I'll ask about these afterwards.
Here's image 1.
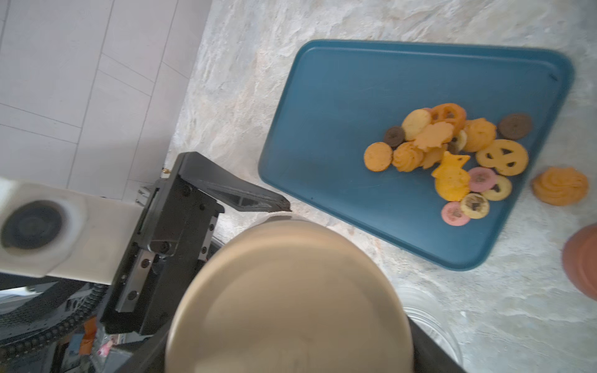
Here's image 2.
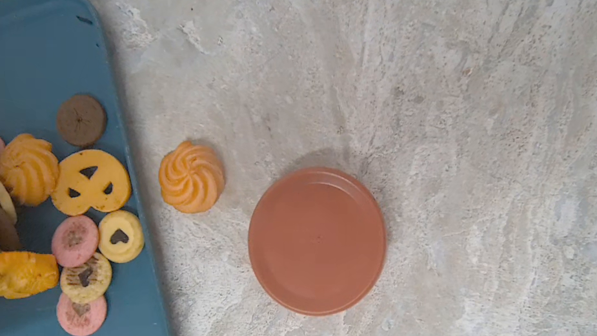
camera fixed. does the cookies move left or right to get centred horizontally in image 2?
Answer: right
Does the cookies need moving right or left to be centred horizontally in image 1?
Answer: left
